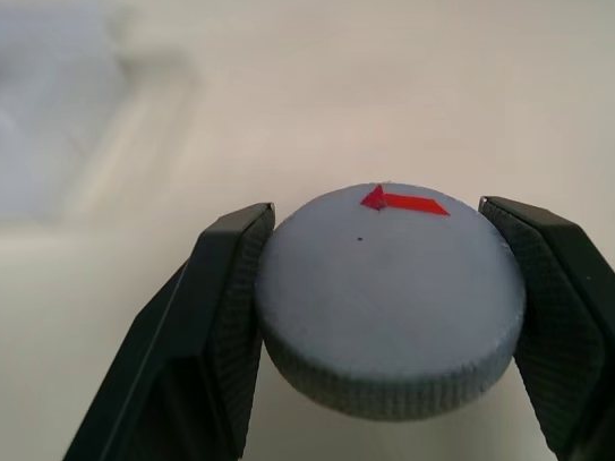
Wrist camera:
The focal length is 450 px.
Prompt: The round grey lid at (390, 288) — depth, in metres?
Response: 0.072 m

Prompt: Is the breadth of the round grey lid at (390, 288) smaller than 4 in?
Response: yep

